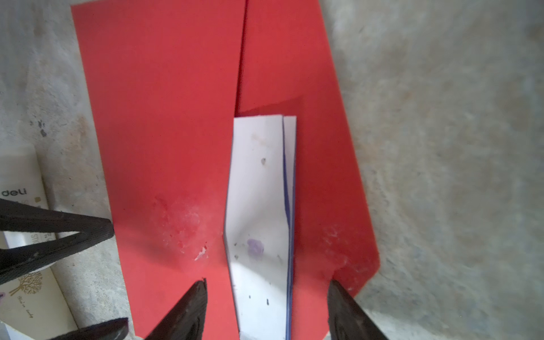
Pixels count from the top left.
Input: How should I move, left or right, to get my gripper in line with the red envelope near 159,48?
Output: Should be left.
Input: vertical offset of the red envelope near 159,48 from the tool axis in the end effector's frame?
Output: A correction of 0.101 m up.
Input: Would moving the gripper 0.07 m in its pointing direction leave it still before the red envelope near 159,48? True or false?
Output: False.
